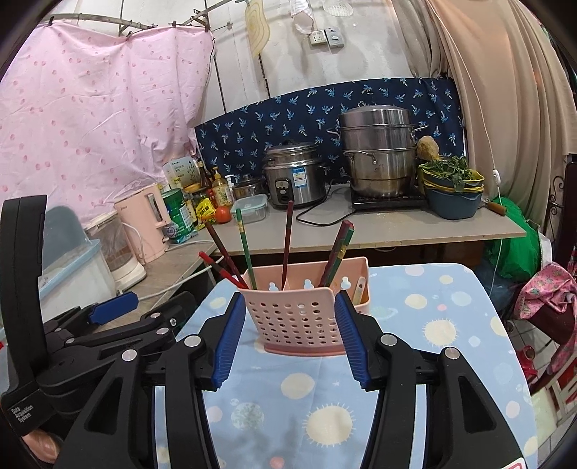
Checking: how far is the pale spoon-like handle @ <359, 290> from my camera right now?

326 millimetres.

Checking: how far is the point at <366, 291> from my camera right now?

310 millimetres.

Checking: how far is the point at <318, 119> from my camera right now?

960 millimetres.

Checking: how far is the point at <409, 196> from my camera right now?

704 millimetres.

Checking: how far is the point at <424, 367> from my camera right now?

63 millimetres.

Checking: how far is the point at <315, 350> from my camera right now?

335 millimetres.

